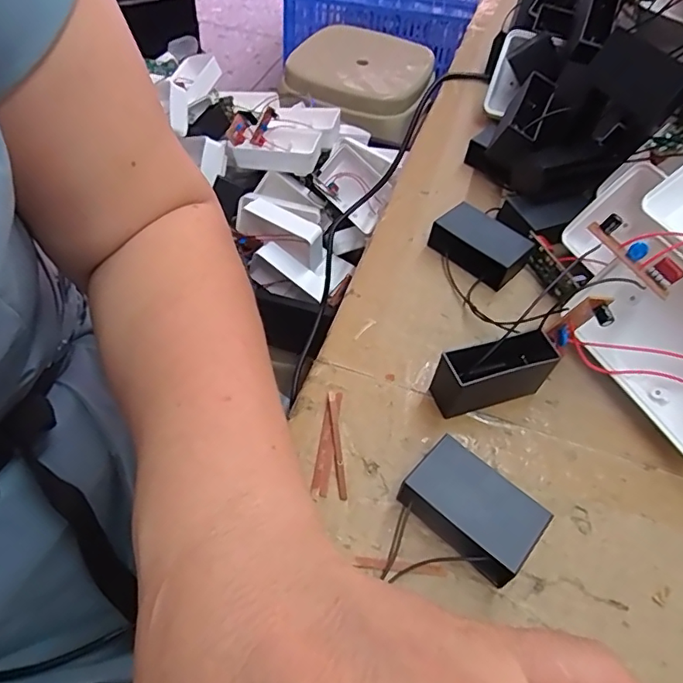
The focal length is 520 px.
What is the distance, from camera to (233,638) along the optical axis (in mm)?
115

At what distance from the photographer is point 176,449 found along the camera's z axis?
15.5cm

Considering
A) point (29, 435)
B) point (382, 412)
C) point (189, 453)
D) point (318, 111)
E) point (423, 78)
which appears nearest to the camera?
point (189, 453)

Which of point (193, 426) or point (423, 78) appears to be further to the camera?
point (423, 78)

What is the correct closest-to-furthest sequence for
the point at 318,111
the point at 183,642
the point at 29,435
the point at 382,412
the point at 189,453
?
the point at 183,642
the point at 189,453
the point at 382,412
the point at 29,435
the point at 318,111

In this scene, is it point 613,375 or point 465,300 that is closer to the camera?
point 613,375

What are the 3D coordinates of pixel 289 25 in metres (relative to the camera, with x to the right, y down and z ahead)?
(-0.151, -0.913, 1.518)

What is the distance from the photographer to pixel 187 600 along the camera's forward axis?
4.83 inches

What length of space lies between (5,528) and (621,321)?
33.0cm

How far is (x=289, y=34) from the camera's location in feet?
5.061

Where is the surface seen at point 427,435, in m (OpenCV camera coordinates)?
(0.037, 0.041, 0.227)

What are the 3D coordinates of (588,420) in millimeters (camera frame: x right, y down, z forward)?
(112, 36, 236)

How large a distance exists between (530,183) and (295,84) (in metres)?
0.876

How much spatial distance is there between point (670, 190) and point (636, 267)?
0.149 feet

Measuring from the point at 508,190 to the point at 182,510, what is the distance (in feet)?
0.928

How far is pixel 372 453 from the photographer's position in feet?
0.720

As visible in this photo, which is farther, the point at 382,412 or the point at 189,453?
the point at 382,412

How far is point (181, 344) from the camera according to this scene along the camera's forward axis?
19.3cm

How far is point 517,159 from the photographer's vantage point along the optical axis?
0.310 m

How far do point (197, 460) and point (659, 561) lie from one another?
0.177m

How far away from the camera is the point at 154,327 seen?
203 millimetres

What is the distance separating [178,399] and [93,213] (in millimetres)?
97

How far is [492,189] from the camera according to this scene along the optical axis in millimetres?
340
